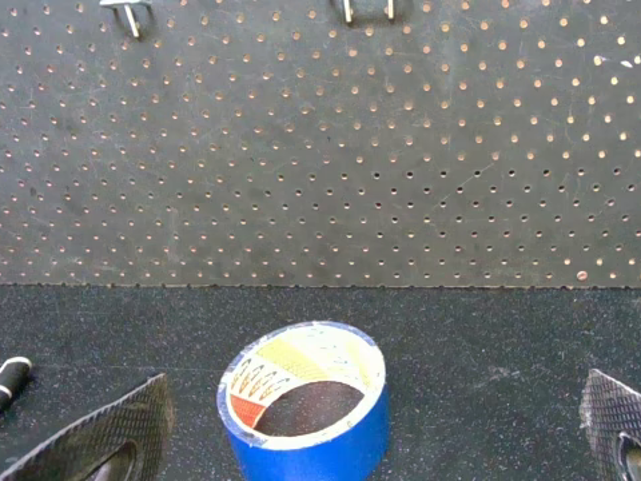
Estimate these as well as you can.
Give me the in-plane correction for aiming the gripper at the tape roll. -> left 5.4 cm; down 15.3 cm
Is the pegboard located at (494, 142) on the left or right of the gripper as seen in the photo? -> right
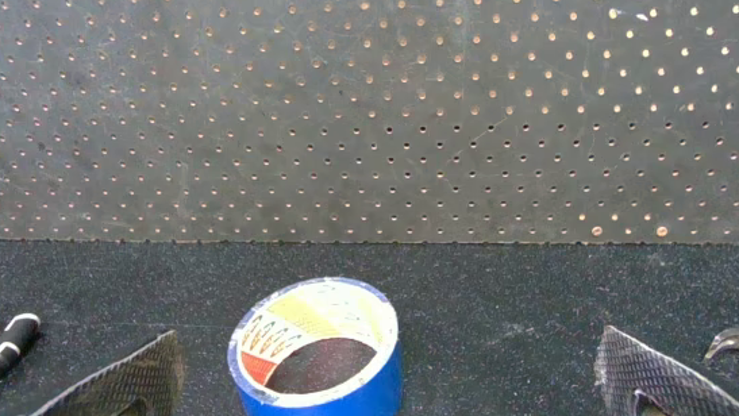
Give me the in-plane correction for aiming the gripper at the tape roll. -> left 5.4 cm; down 15.3 cm
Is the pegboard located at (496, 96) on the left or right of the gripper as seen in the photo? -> right
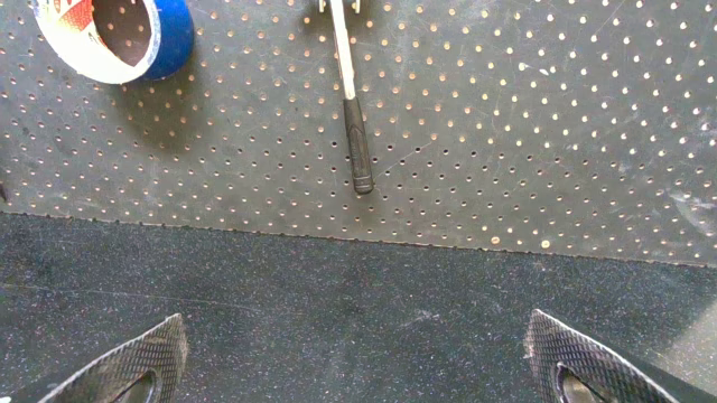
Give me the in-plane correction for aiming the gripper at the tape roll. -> left 20.3 cm; up 5.0 cm
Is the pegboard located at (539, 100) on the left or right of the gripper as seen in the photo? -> right
